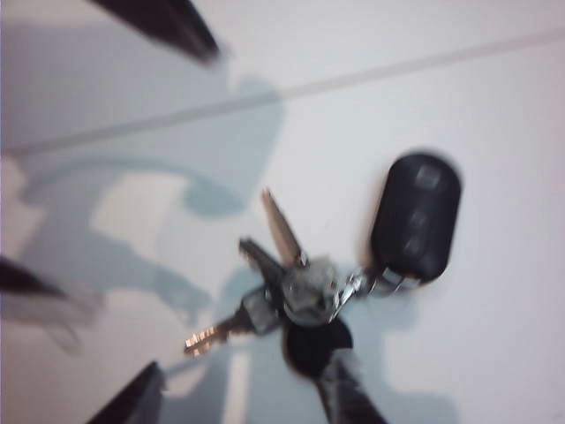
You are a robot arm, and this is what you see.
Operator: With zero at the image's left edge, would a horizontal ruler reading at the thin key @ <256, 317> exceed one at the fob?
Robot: no
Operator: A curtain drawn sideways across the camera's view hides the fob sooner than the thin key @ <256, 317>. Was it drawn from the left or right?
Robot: right
